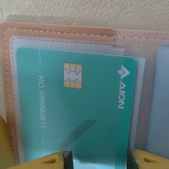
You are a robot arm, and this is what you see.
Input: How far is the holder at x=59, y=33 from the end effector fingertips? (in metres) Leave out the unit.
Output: 0.062
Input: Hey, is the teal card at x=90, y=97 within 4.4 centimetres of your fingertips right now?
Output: Yep.
